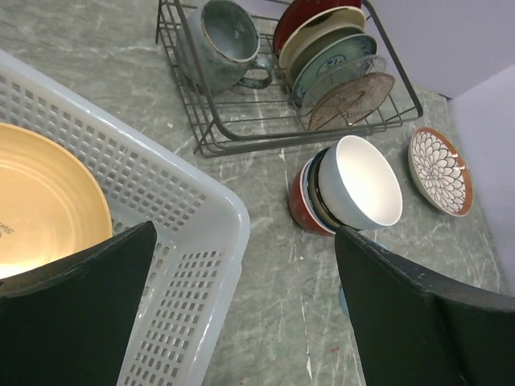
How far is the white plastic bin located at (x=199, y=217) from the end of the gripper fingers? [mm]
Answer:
182 mm
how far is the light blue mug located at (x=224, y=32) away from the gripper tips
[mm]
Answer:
337 mm
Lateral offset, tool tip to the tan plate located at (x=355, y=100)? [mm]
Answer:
162 mm to the right
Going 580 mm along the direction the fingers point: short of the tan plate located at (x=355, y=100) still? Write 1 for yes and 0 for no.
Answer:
0
